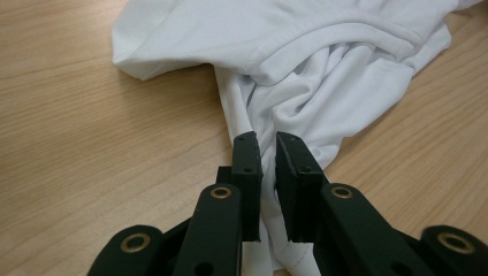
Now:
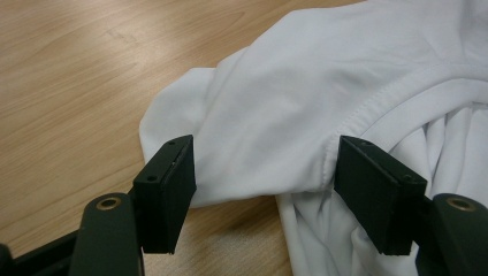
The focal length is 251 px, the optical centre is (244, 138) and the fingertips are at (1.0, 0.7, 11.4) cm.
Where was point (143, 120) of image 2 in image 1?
[115, 24]
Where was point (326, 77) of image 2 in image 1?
[265, 3]
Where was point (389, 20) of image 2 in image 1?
out of view
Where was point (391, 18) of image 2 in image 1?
out of view
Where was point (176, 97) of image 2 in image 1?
[144, 5]
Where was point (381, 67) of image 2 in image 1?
[310, 2]
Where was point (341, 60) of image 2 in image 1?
out of view
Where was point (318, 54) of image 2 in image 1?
out of view
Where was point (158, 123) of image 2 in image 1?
[128, 26]
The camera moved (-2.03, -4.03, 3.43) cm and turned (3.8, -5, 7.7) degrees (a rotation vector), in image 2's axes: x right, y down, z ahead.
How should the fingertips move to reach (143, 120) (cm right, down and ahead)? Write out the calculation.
In image 1: (115, 24)
Lens distortion: small
Corrected for the turn = (115, 24) rotated by (-3.8, 5, -7.7) degrees = (132, 63)
Disparity in y = 63 − 120 = -57 px
Pixels from centre = 63 − 138 = -75 px
Depth = (focal length × move down − pixels from centre × move ahead) ÷ disparity = (251 × (-4.03) − (-75) × 3.43) ÷ (-57) = (-1011.53 − (-257.25)) ÷ (-57) = -754.28 ÷ (-57) = 13.2 cm
Right of the camera = (x − centre x) × depth ÷ focal length = (143 − 244) × 13.2 ÷ 251 = -5.3 cm
Down from the camera = (y − centre y) × depth ÷ focal length = (120 − 138) × 13.2 ÷ 251 = -0.9 cm
Offset = (right, down, depth) − fingertips = (-5.3, -0.9, 13.2) − (1.0, 0.7, 11.4) = (-6.3, -1.6, 1.8) cm
Between the fingers? no
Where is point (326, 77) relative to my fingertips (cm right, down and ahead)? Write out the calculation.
In image 1: (265, 3)
Lens distortion: small
Corrected for the turn = (265, 3) rotated by (-3.8, 5, -7.7) degrees = (269, 20)
Disparity in x = 269 − 326 = -57 px
Pixels from centre = 269 − 244 = 25 px
Depth = (focal length × move right − pixels from centre × move ahead) ÷ disparity = (251 × (-2.03) − 25 × 3.43) ÷ (-57) = (-509.53 − 85.75) ÷ (-57) = -595.28 ÷ (-57) = 10.4 cm
Right of the camera = (x − centre x) × depth ÷ focal length = (326 − 244) × 10.4 ÷ 251 = 3.4 cm
Down from the camera = (y − centre y) × depth ÷ focal length = (77 − 138) × 10.4 ÷ 251 = -2.5 cm
Offset = (right, down, depth) − fingertips = (3.4, -2.5, 10.4) − (1.0, 0.7, 11.4) = (2.4, -3.2, -1.0) cm
Between the fingers? no
